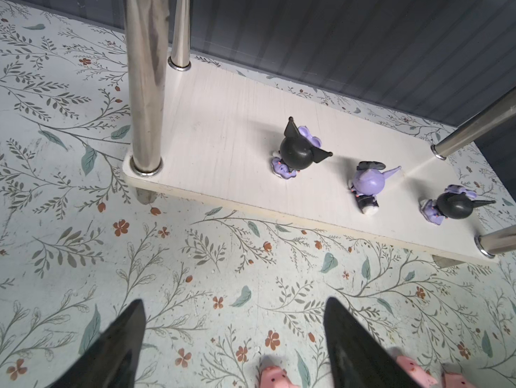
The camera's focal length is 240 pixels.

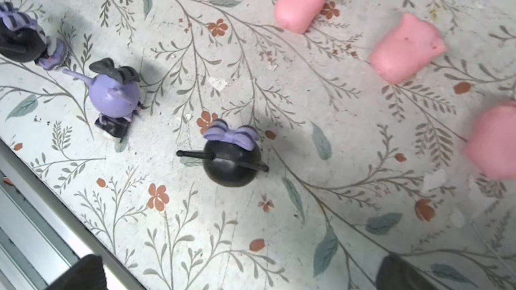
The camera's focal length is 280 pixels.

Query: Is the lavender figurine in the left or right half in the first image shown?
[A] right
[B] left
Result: A
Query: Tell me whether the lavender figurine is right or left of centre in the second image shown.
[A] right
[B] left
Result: B
